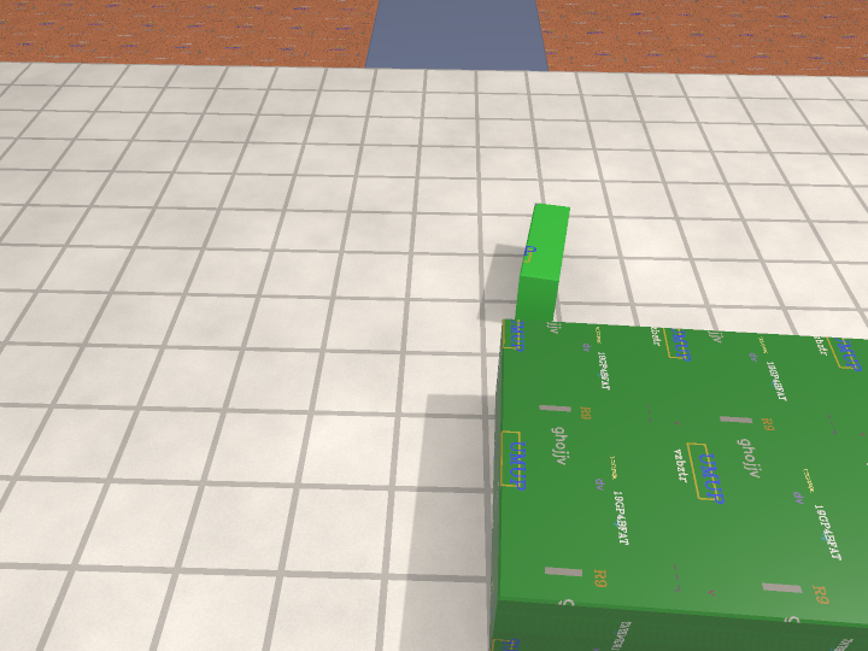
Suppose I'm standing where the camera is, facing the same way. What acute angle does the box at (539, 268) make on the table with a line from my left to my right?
About 78°
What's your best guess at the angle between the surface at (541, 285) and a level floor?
About 89°
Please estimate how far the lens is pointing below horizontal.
About 43°
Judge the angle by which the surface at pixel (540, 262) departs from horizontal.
About 0°
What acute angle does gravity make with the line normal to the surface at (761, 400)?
About 0°
